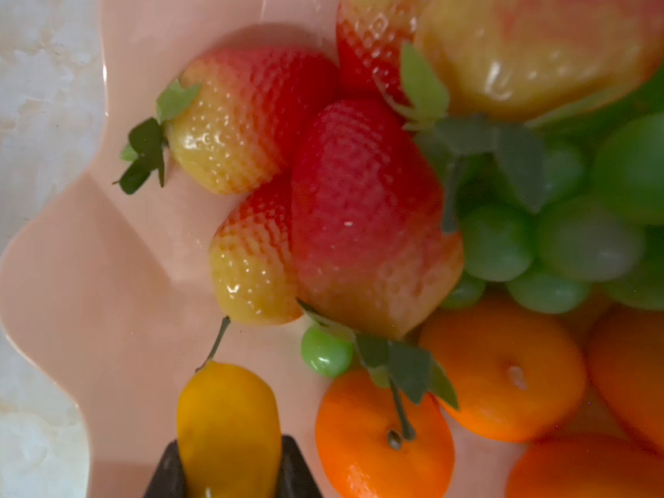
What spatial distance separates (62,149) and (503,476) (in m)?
0.222

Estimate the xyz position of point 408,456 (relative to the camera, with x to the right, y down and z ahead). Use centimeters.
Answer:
(2.1, 5.9, 12.8)

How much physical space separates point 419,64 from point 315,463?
127 millimetres

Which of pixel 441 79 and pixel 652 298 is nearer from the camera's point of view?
pixel 441 79

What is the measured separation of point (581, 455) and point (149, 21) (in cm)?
16.6

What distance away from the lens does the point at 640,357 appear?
0.123 m

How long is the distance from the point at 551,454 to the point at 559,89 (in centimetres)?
9.4

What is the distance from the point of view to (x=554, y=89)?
80mm

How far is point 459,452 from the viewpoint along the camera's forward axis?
0.150 metres

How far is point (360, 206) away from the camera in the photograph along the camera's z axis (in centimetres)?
10.0

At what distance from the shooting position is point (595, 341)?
13.2cm

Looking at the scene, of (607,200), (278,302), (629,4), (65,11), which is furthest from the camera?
(65,11)

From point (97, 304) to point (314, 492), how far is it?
0.088 metres

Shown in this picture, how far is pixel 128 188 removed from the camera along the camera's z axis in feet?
0.385

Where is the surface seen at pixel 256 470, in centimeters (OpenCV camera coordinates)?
(-1.5, 4.1, 7.6)

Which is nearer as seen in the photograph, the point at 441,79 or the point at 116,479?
the point at 441,79

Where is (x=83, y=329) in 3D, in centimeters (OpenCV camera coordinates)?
(-8.2, 2.5, 11.3)

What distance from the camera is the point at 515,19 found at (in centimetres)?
7.9

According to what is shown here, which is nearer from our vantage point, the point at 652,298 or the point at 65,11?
the point at 652,298

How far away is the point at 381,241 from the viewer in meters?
0.097

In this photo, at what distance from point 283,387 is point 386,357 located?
0.235 feet

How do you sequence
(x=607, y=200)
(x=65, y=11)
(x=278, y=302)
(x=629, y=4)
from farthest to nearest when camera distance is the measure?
(x=65, y=11)
(x=278, y=302)
(x=607, y=200)
(x=629, y=4)

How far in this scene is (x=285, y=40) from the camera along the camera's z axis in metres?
0.128
